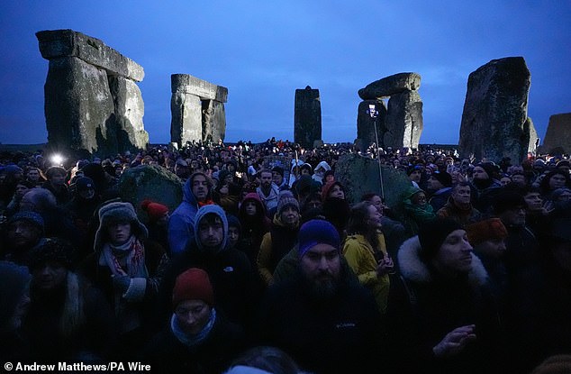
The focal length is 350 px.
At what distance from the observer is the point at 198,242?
2.73 m

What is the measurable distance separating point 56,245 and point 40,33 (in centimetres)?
1147

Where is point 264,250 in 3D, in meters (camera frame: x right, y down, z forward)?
(-0.21, 0.64, 3.47)

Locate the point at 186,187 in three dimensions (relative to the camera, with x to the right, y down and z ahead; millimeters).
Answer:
(-1158, 0, 4082)

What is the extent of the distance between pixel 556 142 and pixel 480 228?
2888 centimetres

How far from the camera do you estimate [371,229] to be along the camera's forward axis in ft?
10.1

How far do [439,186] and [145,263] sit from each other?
453 centimetres

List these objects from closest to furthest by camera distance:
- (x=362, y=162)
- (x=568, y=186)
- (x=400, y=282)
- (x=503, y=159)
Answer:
(x=400, y=282) → (x=568, y=186) → (x=362, y=162) → (x=503, y=159)

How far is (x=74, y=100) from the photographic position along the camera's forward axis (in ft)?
36.3

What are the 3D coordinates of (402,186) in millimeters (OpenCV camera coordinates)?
(2065, -16, 6156)

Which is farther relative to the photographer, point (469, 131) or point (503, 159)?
point (469, 131)

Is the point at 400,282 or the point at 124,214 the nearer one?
the point at 400,282

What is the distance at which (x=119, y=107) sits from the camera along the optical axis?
45.9 feet

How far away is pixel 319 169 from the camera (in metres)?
9.20

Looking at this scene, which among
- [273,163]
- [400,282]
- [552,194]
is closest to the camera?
[400,282]

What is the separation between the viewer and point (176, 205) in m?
5.42

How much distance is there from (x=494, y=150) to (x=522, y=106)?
1.64 meters

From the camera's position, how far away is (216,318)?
2127 mm

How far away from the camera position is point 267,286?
10.5ft

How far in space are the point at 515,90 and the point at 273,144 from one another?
481 inches

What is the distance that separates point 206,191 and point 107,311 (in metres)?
1.99

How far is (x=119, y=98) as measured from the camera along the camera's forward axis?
14.0 m

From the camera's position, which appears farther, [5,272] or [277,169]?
[277,169]
